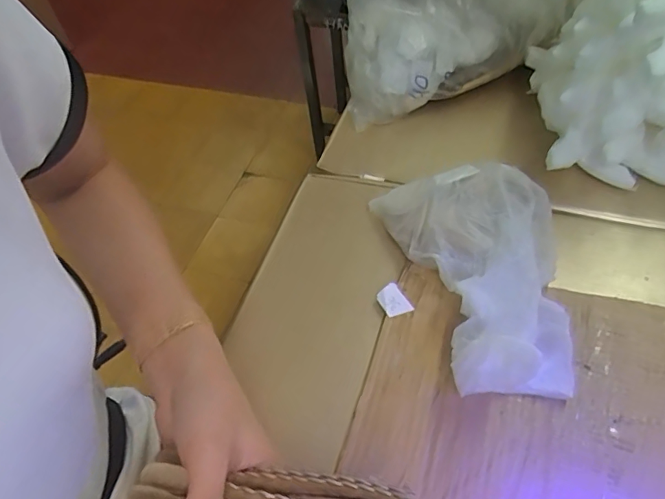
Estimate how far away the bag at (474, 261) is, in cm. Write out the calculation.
Endpoints: (443, 171), (554, 398)
Real size ≈ 20.5 cm
Size in pixels = sqrt((554 - 443)^2 + (398 - 171)^2) = 253 px
Focal length ≈ 480 px
Distance from the camera = focal length * real size / size in pixels = 480 * 20.5 / 253 = 38.9 cm
